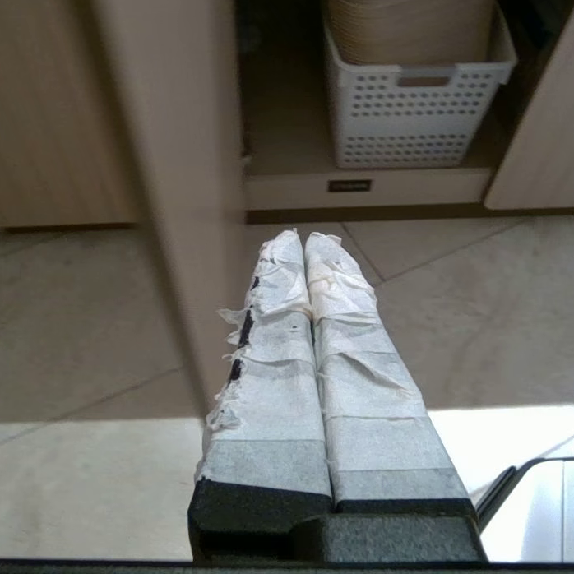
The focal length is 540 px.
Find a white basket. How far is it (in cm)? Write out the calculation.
Location: (405, 116)
Endpoints: (330, 100), (498, 87)
Span in pixels = √((498 - 330)² + (100 - 87)²) = 169 px
Physical span ≈ 24.8 cm
Depth = focal length × physical span / span in pixels = 540 × 24.8 / 169 = 79.2 cm
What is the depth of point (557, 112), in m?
0.744
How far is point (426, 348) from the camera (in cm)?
82.3
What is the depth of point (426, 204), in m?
0.931
